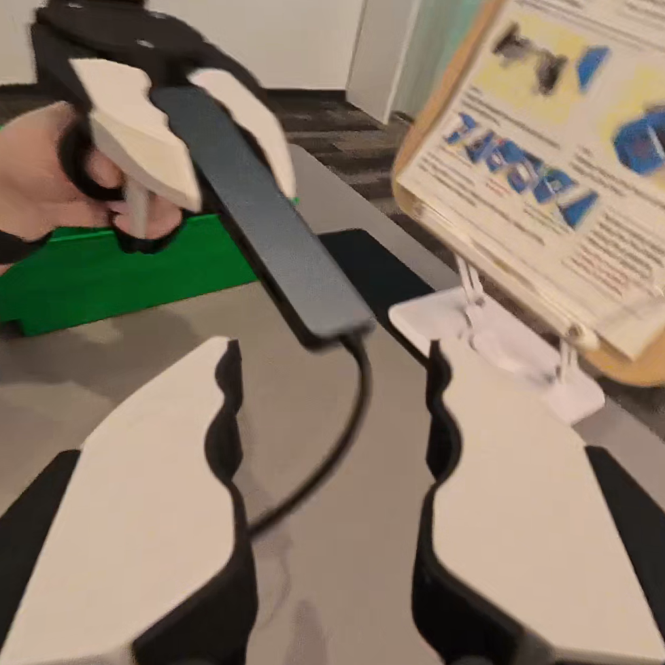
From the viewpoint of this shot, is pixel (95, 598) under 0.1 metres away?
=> yes
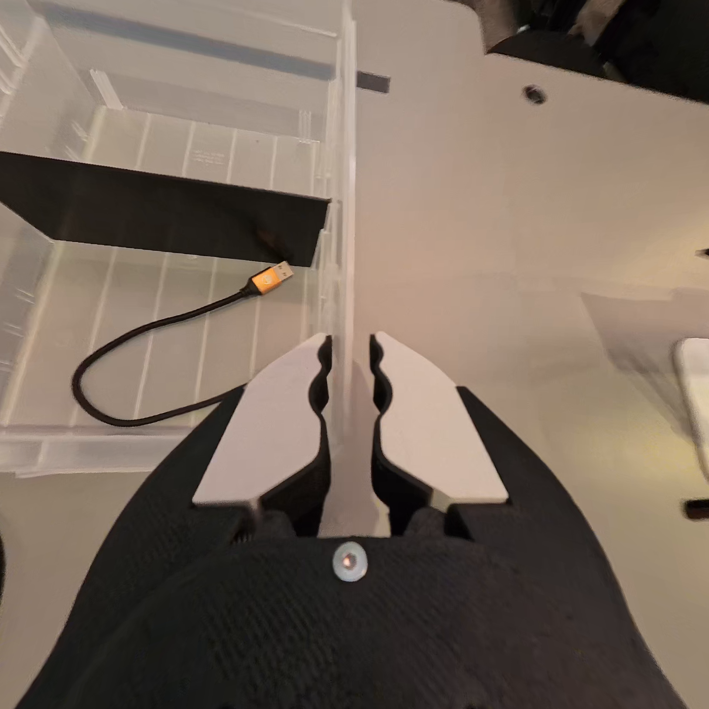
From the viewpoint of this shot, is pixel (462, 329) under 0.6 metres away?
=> yes
